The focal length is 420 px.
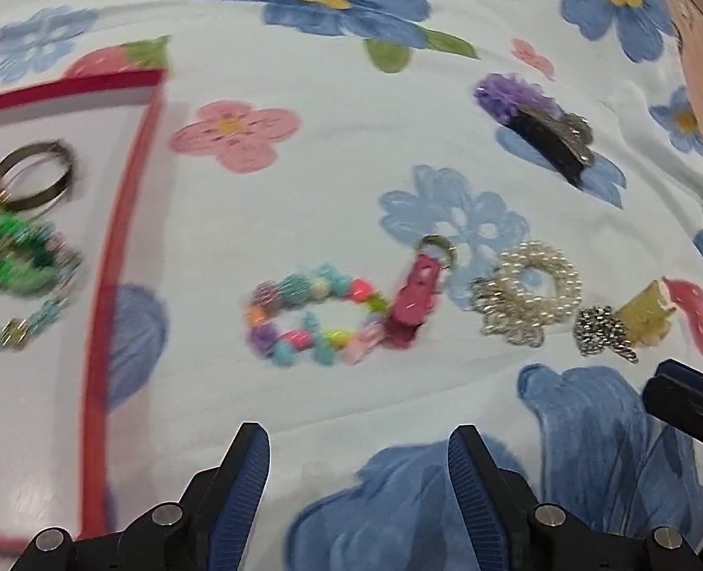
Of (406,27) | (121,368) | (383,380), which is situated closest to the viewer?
(121,368)

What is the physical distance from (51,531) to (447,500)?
12.0 centimetres

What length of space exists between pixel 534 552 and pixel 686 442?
0.223 meters

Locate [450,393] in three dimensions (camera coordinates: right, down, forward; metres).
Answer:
(0.044, 0.048, 0.181)

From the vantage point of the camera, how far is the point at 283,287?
0.194 meters

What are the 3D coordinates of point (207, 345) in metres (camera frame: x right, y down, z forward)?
(-0.061, 0.024, 0.169)

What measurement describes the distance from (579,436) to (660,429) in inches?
3.11

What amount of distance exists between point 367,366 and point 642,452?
0.156 metres

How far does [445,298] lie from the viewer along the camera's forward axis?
219mm

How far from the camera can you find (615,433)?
167mm

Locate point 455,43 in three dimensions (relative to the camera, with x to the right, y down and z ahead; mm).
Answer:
(123, -298, 443)

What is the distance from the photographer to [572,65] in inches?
20.78

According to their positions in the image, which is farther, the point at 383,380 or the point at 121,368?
the point at 383,380

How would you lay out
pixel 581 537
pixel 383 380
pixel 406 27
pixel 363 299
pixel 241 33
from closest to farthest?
pixel 581 537
pixel 383 380
pixel 363 299
pixel 241 33
pixel 406 27

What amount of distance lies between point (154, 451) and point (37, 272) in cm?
10.4

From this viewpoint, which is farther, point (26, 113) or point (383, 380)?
point (26, 113)

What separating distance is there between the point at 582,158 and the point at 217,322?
322mm

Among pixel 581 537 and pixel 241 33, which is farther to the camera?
pixel 241 33

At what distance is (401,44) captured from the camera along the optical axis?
14.53 inches

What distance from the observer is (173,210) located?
20.9cm

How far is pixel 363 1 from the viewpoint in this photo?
0.431 m

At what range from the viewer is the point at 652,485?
168mm

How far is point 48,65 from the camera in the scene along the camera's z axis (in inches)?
10.59
